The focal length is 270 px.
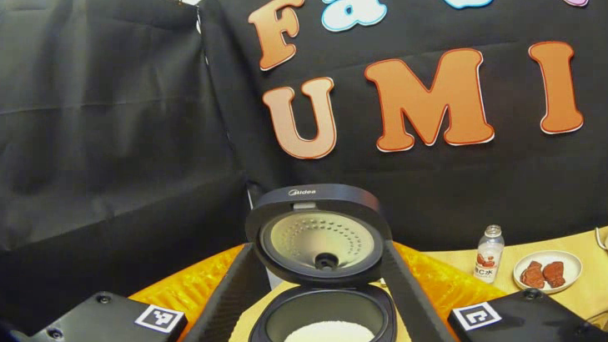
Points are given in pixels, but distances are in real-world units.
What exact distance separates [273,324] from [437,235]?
2.100 feet

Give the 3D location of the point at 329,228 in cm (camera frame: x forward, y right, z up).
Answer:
(41.0, 3.9, -10.3)

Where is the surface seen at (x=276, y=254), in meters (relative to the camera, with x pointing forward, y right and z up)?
(0.480, -0.052, -0.181)

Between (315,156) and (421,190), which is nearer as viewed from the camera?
(421,190)

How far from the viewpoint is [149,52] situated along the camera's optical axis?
903 millimetres

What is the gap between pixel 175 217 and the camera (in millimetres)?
891

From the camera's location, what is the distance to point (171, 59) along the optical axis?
101.2 cm

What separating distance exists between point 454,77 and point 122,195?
3.620ft

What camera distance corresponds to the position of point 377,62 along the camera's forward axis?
0.762 metres

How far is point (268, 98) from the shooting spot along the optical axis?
42.84 inches

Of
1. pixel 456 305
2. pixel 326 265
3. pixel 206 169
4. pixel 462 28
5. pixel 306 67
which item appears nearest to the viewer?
pixel 456 305

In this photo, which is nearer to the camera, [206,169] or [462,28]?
[462,28]

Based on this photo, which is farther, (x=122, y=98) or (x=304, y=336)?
(x=122, y=98)

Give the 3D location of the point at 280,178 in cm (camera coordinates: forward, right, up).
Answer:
(125.0, -11.0, -4.4)

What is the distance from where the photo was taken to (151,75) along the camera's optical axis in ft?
2.962

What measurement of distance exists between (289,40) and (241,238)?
102.7 cm

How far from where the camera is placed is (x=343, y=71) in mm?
845

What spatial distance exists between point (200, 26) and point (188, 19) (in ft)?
0.290

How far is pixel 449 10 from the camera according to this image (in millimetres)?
574

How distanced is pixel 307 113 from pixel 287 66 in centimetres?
23.9

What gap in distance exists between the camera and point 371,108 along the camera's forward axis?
82.5 cm

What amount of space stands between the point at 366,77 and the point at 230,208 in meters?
0.848

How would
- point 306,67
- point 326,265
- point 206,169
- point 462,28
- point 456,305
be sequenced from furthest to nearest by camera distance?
point 206,169, point 306,67, point 462,28, point 326,265, point 456,305
